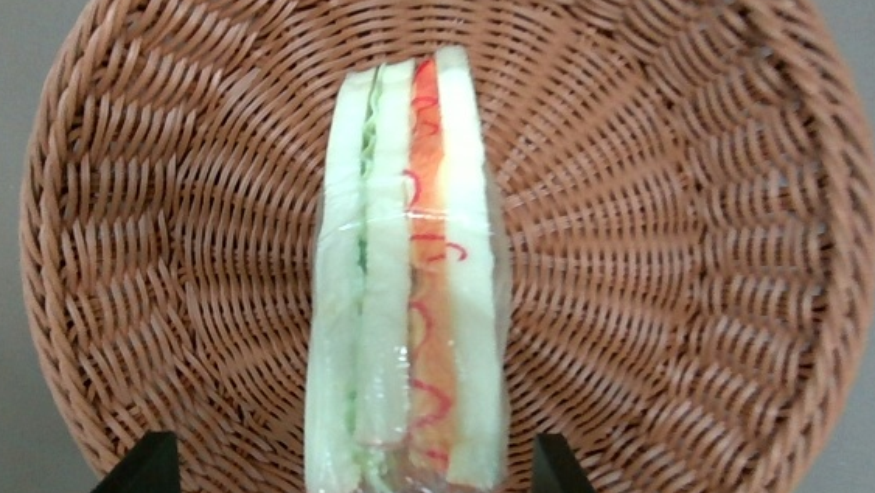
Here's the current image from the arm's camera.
wrist-cam end effector alignment to the basket near <651, 178>: 10.9cm right, 6.7cm up
wrist-cam end effector alignment to the sandwich near <406, 302>: 1.2cm right, 4.0cm up
TCP approach distance the basket near <651, 178>: 8.3cm
